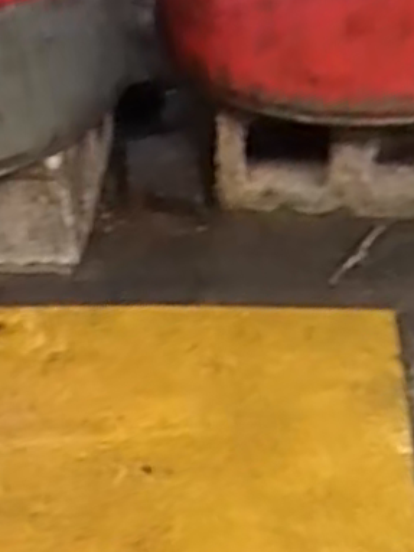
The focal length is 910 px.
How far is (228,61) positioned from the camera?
117.7 cm

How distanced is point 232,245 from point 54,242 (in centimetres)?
24.8

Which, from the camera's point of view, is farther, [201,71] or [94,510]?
[201,71]

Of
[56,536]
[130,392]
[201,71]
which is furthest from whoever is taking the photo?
[201,71]

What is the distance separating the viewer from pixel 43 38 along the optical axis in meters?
1.070

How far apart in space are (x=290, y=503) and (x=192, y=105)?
690 millimetres

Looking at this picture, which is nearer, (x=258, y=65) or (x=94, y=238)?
(x=258, y=65)

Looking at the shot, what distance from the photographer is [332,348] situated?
3.766 ft

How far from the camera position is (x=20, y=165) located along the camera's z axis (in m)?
1.145

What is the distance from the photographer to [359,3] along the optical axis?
3.646 feet

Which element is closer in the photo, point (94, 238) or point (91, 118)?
point (91, 118)

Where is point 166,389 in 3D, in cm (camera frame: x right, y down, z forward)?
(-4.8, 13.7, 109.0)

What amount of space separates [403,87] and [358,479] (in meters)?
0.491

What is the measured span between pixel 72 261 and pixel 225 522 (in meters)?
0.473

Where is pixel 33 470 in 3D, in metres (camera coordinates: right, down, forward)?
(-0.197, 0.221, 1.010)

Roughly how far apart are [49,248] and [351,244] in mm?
414

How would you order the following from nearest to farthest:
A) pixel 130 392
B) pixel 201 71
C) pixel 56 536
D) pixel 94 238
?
pixel 56 536, pixel 130 392, pixel 201 71, pixel 94 238

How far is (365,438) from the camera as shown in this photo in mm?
1031

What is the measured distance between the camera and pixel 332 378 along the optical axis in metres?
1.108

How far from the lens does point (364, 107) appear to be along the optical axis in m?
1.192

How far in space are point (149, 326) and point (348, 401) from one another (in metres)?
0.271

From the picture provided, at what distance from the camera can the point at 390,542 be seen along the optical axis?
0.922 metres

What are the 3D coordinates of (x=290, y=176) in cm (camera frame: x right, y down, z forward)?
(11.6, -13.6, 132.9)
